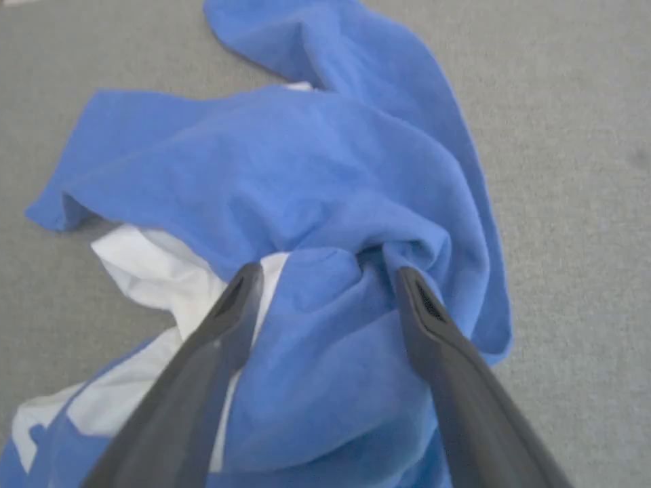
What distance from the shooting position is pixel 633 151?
208 mm

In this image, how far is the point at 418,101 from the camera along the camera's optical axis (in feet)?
0.622

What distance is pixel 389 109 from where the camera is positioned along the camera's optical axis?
191 millimetres

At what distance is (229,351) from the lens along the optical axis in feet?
0.267

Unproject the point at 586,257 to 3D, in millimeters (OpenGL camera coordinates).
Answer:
(144, -8, -186)

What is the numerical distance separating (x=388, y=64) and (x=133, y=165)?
0.150 metres

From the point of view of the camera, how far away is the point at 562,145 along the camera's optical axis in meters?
0.207

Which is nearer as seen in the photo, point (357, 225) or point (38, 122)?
point (357, 225)

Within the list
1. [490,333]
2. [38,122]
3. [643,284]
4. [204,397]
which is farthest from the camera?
[38,122]

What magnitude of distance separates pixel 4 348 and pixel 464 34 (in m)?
0.345

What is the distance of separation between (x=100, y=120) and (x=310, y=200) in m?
0.156

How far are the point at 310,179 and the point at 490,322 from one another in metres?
0.108

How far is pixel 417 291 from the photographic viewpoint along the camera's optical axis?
0.308ft

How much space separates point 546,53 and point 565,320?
0.604 feet

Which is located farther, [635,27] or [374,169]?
[635,27]

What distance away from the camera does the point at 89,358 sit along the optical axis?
0.164 meters

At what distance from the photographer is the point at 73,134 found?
20.2 centimetres

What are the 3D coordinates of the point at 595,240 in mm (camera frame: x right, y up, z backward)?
(151, 2, -189)

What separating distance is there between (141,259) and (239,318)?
0.084 metres

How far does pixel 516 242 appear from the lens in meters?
0.187

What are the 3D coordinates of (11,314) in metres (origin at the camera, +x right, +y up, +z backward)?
(-0.172, -0.039, -0.172)

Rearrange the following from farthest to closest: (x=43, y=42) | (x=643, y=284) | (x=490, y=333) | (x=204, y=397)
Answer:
(x=43, y=42)
(x=643, y=284)
(x=490, y=333)
(x=204, y=397)

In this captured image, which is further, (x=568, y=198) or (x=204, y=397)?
(x=568, y=198)
